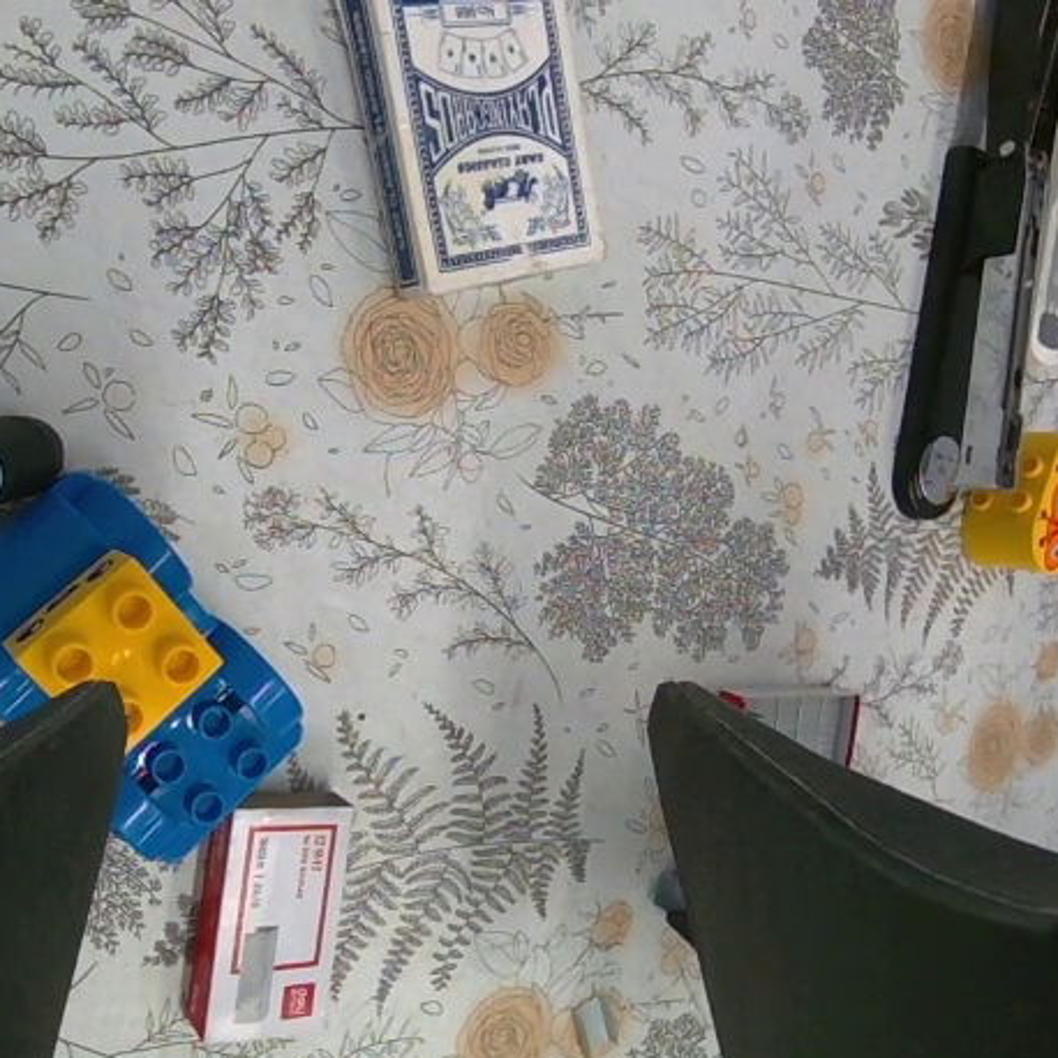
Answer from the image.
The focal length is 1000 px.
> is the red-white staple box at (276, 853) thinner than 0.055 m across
yep
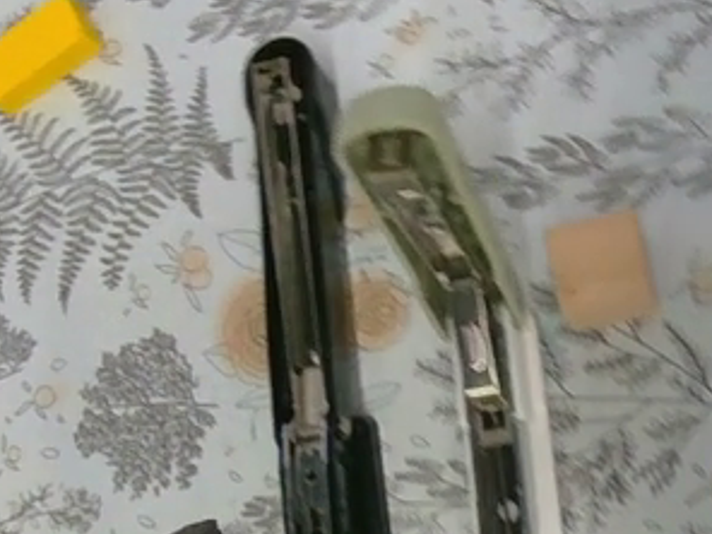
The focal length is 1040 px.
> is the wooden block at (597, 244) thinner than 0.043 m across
yep
